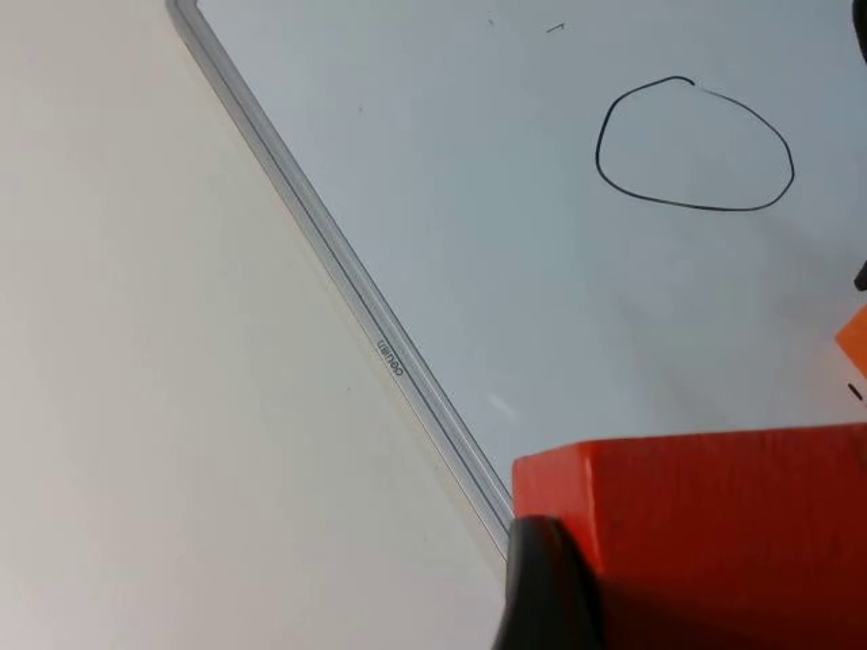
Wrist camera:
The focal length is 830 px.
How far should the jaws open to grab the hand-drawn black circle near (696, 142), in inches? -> To fit around the hand-drawn black circle near (696, 142), the fingers should spread 4.2 in.
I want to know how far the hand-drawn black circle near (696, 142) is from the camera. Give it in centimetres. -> The z-distance from the camera to the hand-drawn black circle near (696, 142) is 47.1 cm.
